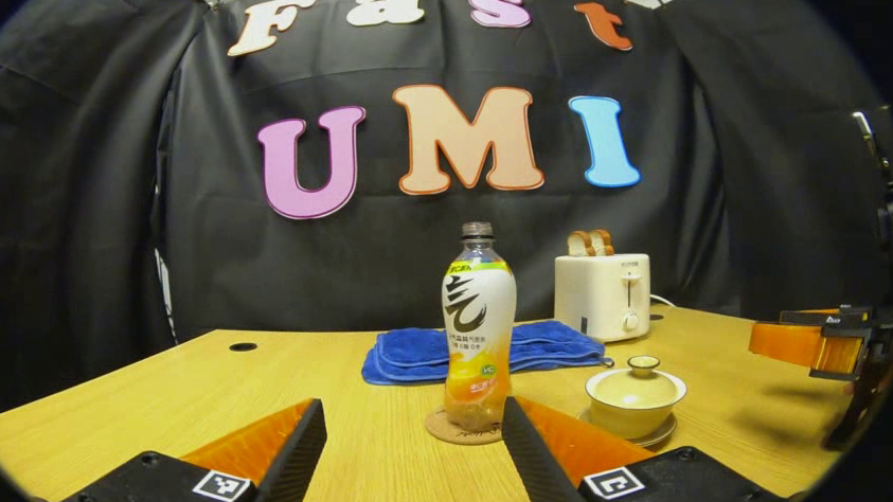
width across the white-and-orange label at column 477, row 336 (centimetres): 4.9
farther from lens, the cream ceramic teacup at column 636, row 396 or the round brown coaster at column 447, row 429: round brown coaster
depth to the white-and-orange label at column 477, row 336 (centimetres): 24.9
